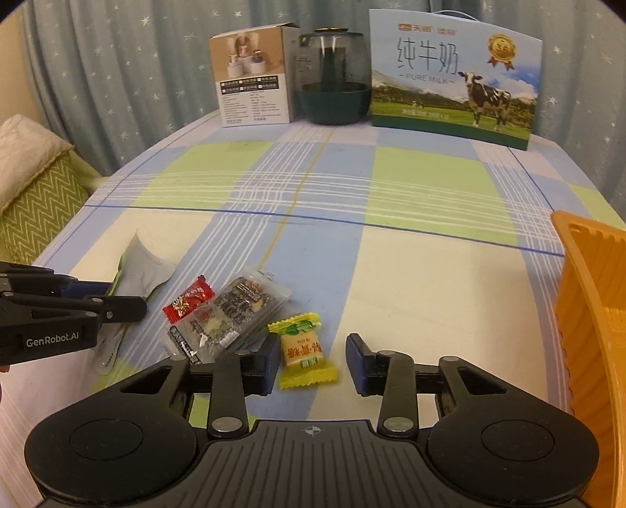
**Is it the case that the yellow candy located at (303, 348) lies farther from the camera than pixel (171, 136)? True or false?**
False.

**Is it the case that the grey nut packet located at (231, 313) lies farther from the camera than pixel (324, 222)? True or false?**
False.

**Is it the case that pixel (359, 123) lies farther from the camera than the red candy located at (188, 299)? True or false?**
True.

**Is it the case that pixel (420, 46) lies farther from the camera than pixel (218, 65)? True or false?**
False.

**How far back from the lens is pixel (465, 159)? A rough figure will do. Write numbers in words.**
Three hundred thirty-two millimetres.

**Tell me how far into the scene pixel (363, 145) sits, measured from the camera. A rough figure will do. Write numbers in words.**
Three hundred sixty-seven millimetres.

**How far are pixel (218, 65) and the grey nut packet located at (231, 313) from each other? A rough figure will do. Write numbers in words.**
Four hundred sixty millimetres.

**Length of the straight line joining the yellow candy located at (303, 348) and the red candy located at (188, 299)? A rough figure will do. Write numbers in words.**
Eighty-five millimetres.

